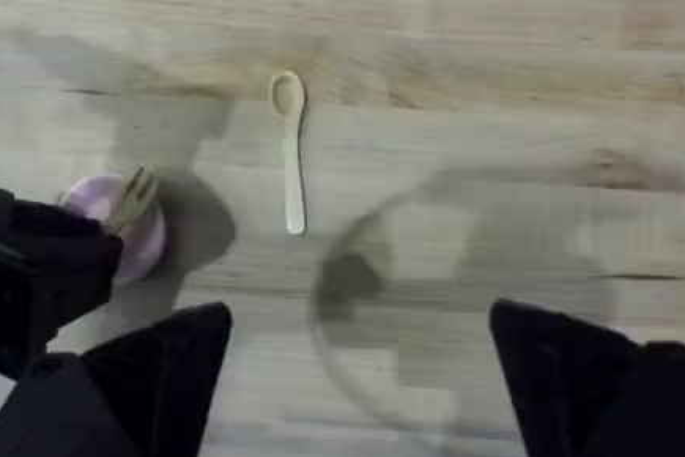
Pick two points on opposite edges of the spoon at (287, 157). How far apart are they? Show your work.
Real size ≈ 10.9 cm
Edge pixels: (287, 70), (287, 230)
Apparent size = 230 − 70 = 160 px
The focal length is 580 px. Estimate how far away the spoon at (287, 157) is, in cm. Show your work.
Distance from the camera = focal length × real size ÷ apparent size = 580 × 10.9 ÷ 160 = 39.5 cm
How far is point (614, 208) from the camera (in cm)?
38.7
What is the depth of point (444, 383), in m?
0.405
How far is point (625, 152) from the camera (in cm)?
38.4
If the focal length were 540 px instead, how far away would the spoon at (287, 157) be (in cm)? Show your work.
Distance from the camera = focal length × real size ÷ apparent size = 540 × 10.9 ÷ 160 = 36.8 cm
